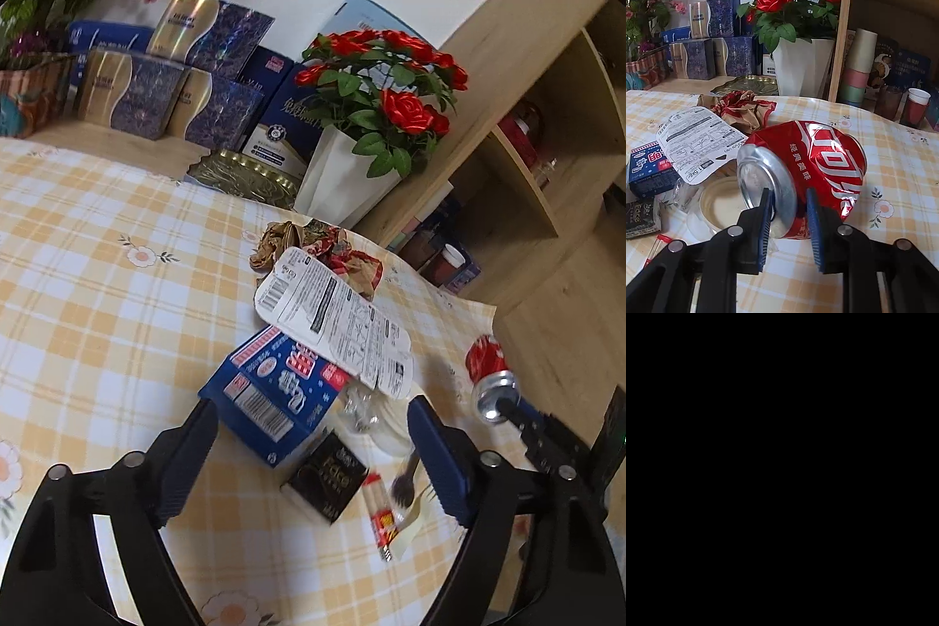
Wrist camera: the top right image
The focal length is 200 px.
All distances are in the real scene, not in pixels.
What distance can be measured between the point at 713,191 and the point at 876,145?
0.980 feet

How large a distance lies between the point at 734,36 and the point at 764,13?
307 millimetres

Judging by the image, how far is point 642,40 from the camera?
711mm

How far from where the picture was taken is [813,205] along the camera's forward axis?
10.2cm

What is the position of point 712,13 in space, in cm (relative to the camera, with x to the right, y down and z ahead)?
(-26.5, -52.4, 54.4)

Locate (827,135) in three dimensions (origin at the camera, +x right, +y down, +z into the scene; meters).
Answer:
(0.037, -0.017, 0.159)

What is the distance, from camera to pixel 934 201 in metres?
0.24

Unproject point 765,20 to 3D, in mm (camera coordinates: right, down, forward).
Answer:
(-40, -300, 356)

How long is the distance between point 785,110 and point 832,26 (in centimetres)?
23.2

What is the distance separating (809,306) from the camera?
5.84 inches

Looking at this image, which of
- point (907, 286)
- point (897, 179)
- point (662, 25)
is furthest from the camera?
point (662, 25)

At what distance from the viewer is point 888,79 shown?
22.50 inches

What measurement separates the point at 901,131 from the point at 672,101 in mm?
610

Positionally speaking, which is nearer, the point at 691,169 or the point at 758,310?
the point at 758,310

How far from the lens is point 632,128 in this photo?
14.28 inches

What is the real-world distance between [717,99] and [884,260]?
36.6 cm

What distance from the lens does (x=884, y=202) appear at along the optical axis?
24.8 cm

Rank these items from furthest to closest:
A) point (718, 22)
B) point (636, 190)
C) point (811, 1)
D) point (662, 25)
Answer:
point (662, 25) > point (718, 22) > point (811, 1) > point (636, 190)

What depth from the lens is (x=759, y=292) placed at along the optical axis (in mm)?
158

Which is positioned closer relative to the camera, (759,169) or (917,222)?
(759,169)

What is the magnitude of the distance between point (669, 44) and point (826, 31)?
680 millimetres

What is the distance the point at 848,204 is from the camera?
0.14 m

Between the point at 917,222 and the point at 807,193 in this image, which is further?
the point at 917,222
